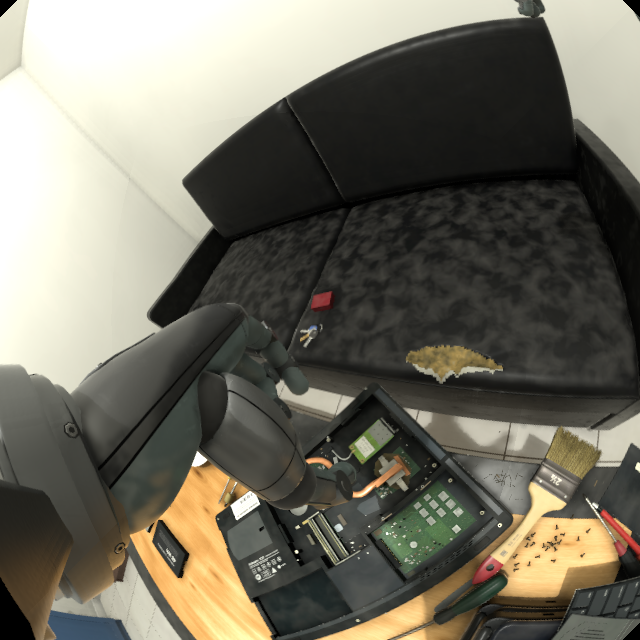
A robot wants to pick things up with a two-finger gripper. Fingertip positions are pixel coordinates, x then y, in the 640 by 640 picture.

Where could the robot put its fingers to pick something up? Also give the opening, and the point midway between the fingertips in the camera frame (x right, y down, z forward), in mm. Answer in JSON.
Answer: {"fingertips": [[321, 317], [326, 290]], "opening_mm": 90, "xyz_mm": [12, -45, 701]}

